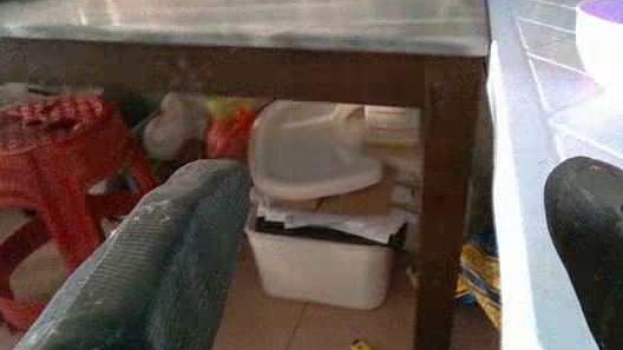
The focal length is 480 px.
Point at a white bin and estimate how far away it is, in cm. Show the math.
Pixel: (340, 275)
Edge pixels: (254, 253), (388, 284)
Size in pixels = √((388 − 254)² + (284 − 253)²) = 138 px
Actual size ≈ 30.3 cm
Distance from the camera = focal length × actual size / size in pixels = 480 × 30.3 / 138 = 105.4 cm
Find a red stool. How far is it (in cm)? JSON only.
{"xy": [54, 146], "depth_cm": 86.4}
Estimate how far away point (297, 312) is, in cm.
109.7
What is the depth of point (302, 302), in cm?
112.0
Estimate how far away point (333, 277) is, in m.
1.05
